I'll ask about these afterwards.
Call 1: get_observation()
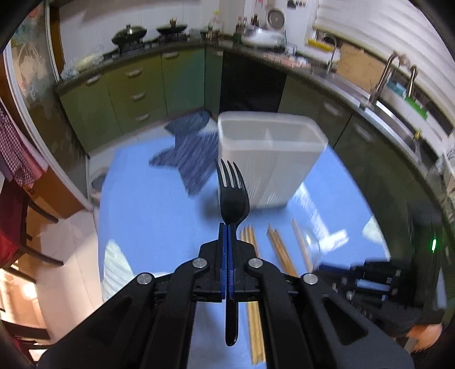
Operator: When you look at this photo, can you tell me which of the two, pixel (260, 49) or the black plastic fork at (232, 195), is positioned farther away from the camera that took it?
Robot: pixel (260, 49)
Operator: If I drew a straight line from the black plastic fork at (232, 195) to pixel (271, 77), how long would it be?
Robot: ~998 mm
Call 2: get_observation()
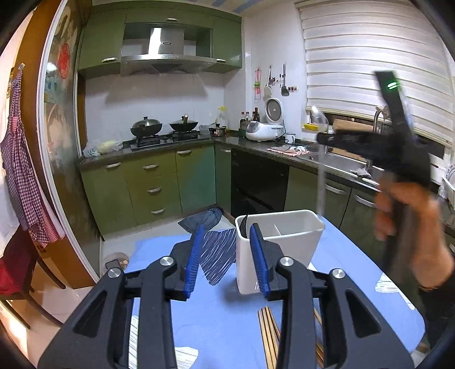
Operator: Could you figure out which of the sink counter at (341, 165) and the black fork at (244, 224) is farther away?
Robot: the sink counter
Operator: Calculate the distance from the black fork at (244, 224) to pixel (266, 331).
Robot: ~204 mm
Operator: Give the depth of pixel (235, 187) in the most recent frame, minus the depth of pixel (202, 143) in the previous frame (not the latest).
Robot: 1131 mm
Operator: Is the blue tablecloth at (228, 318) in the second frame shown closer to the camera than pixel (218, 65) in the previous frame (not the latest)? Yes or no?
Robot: yes
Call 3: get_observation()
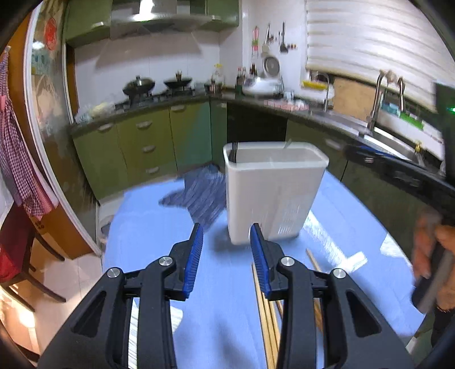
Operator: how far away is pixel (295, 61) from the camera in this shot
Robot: ~1164 mm
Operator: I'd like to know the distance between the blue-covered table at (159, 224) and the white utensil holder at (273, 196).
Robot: ~241 mm
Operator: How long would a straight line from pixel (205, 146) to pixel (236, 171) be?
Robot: ~1620 mm
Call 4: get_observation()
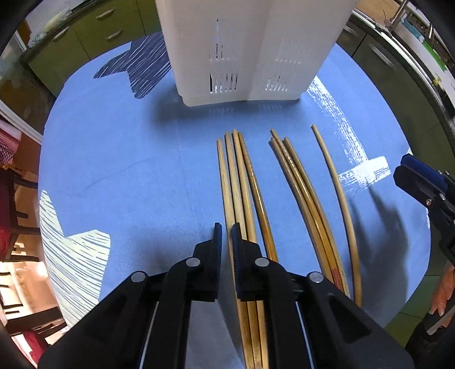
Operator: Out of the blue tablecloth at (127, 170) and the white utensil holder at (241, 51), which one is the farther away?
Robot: the blue tablecloth
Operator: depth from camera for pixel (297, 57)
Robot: ~109 mm
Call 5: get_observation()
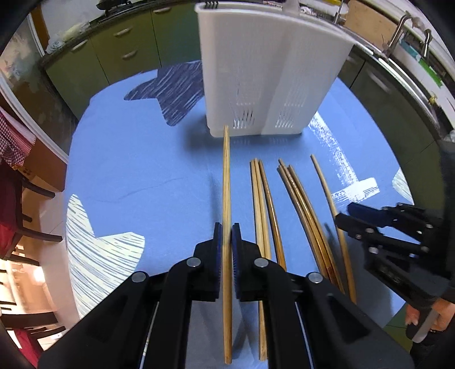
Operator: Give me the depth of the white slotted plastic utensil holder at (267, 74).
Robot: ~131 mm
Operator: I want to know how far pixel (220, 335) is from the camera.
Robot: ~132 mm
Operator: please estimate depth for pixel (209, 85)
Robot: ~143 mm
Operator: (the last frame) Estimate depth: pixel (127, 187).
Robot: ~192 mm
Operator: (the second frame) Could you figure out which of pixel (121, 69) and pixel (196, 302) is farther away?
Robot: pixel (121, 69)
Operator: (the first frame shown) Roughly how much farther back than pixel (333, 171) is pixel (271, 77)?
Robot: ~450 mm
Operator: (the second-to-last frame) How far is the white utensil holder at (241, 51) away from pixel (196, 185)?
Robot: ~115 mm
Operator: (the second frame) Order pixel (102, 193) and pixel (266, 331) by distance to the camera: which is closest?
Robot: pixel (266, 331)
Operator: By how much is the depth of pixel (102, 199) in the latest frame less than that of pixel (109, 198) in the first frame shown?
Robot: 130 mm
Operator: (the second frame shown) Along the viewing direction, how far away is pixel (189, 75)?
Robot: ~1785 mm
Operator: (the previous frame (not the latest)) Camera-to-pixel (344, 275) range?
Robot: ~126 mm
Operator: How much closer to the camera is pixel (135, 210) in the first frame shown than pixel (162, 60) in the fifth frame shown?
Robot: 858 mm
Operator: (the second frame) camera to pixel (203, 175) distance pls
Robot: ~1739 mm
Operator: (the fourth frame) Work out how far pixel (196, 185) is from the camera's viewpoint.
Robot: ~145 mm
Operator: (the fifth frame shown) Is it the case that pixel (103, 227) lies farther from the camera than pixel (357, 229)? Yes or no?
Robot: yes
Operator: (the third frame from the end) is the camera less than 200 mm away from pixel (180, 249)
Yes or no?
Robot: yes
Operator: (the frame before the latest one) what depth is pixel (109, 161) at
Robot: ~148 mm
